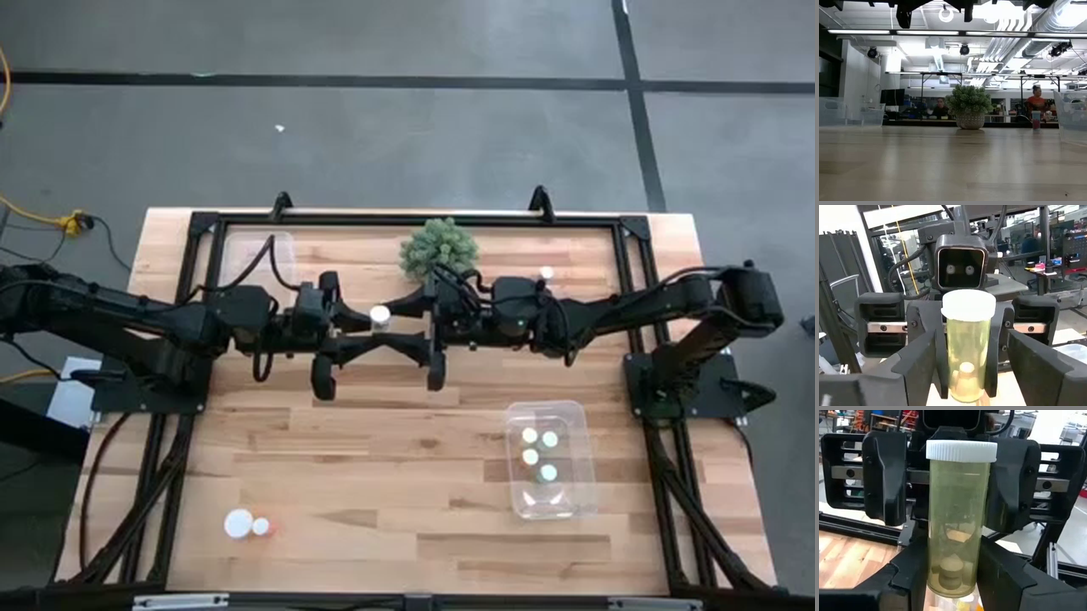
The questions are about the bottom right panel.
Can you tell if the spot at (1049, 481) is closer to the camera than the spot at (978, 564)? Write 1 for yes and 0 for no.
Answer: 0
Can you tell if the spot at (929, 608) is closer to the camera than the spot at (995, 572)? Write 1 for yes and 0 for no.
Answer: 0
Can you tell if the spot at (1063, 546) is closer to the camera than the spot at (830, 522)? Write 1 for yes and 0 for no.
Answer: 0
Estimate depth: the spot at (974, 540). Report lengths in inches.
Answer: 3.5 in
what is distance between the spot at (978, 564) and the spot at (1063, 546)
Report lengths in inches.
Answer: 131.4 in
